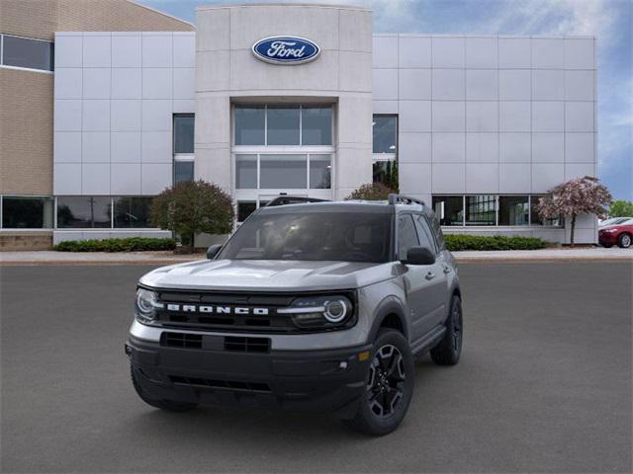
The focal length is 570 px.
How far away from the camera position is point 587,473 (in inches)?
141

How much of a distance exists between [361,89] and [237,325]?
2469 cm

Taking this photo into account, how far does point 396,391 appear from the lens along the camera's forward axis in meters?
4.36

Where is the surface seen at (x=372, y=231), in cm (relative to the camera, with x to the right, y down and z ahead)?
(49, -5, 507)

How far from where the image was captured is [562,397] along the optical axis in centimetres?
517

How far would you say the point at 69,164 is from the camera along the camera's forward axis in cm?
2944

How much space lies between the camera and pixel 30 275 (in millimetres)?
17203

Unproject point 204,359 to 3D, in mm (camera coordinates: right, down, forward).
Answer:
(-741, 813, 3795)

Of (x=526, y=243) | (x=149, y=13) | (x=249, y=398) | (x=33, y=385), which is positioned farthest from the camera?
(x=149, y=13)

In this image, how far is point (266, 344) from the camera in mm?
3732

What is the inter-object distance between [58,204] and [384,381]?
29.0 m

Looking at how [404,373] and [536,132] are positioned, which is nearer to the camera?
[404,373]

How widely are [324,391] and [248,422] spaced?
1.06 m

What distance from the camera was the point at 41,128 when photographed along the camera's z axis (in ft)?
97.2

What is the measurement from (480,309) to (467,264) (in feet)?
35.7

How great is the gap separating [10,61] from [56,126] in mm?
3853

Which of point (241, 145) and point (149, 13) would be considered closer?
point (241, 145)

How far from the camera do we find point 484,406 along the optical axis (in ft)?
16.1

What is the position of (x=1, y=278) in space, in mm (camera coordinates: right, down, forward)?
(-8755, 1168, 15969)

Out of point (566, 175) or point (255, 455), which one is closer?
point (255, 455)

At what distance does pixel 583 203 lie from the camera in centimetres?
2794

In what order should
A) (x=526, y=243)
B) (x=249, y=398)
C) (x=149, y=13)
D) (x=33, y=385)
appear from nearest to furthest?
(x=249, y=398)
(x=33, y=385)
(x=526, y=243)
(x=149, y=13)

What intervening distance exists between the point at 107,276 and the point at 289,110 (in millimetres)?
14567
